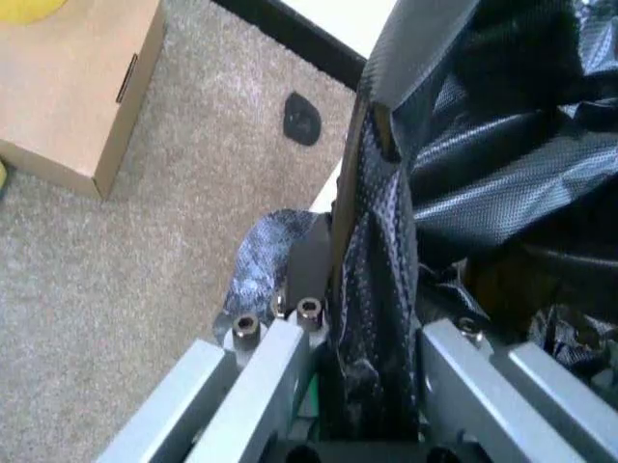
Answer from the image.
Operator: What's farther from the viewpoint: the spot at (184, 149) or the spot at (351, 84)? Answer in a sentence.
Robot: When the spot at (184, 149) and the spot at (351, 84) are compared by camera distance, the farther is the spot at (351, 84).
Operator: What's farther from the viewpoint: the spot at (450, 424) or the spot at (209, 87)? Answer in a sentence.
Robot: When the spot at (450, 424) and the spot at (209, 87) are compared by camera distance, the farther is the spot at (209, 87).
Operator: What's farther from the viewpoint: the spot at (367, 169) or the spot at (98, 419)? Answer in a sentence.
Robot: When the spot at (367, 169) and the spot at (98, 419) are compared by camera distance, the farther is the spot at (98, 419).
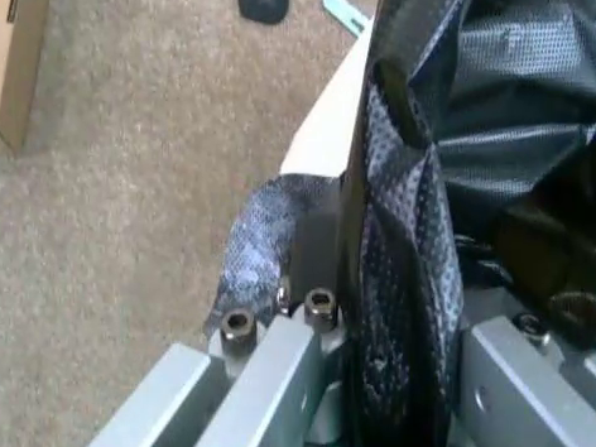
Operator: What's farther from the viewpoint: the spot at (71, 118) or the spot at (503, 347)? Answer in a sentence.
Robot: When the spot at (71, 118) and the spot at (503, 347) are compared by camera distance, the farther is the spot at (71, 118).
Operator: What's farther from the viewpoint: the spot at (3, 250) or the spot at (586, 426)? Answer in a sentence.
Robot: When the spot at (3, 250) and the spot at (586, 426) are compared by camera distance, the farther is the spot at (3, 250).
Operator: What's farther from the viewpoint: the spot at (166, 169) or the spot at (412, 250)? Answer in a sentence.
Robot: When the spot at (166, 169) and the spot at (412, 250) are compared by camera distance, the farther is the spot at (166, 169).
